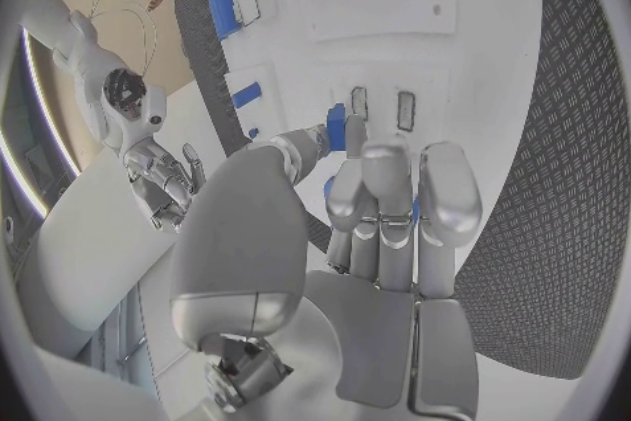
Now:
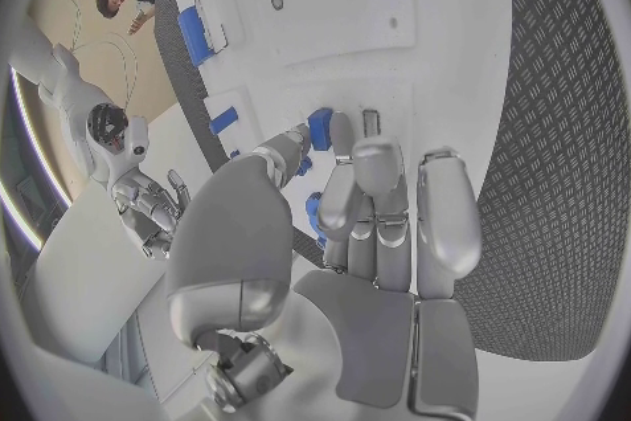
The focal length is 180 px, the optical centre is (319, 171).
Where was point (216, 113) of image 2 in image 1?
[238, 88]
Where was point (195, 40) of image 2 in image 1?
[222, 12]
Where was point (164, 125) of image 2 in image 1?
[181, 101]
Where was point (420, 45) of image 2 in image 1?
[459, 35]
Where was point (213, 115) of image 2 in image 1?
[234, 91]
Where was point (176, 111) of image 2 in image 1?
[193, 88]
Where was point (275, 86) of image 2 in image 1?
[306, 63]
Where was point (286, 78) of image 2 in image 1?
[319, 55]
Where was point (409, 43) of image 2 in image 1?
[450, 31]
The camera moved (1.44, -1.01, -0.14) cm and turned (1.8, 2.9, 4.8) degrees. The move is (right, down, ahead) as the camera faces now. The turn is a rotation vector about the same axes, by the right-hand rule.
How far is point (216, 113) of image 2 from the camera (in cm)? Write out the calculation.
Match in image 1: (238, 88)
Lens distortion: too large to triangulate
Depth: about 25.5 cm
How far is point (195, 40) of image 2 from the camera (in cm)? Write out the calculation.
Match in image 1: (222, 12)
Lens distortion: too large to triangulate
Depth: about 16.8 cm
